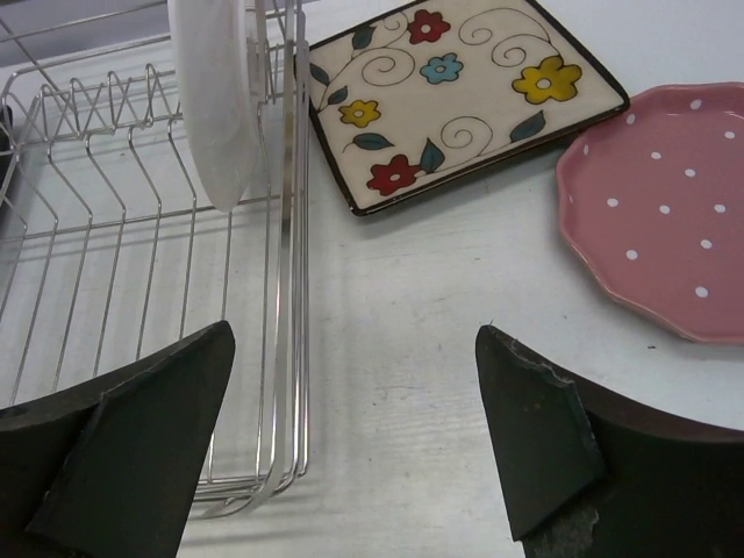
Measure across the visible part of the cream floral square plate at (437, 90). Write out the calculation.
Actual size: about 21.3 cm
Opposite edges: (318, 137), (570, 36)
Apparent size = sqrt((570 - 318)^2 + (137 - 36)^2) = 271 px
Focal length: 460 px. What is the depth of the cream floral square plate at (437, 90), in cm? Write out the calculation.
Depth = focal length * actual size / apparent size = 460 * 21.3 / 271 = 36.2 cm
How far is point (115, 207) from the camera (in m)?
0.400
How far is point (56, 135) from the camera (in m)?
0.451
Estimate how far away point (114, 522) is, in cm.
8.2
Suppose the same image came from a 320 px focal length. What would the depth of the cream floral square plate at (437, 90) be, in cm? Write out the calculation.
Depth = focal length * actual size / apparent size = 320 * 21.3 / 271 = 25.2 cm
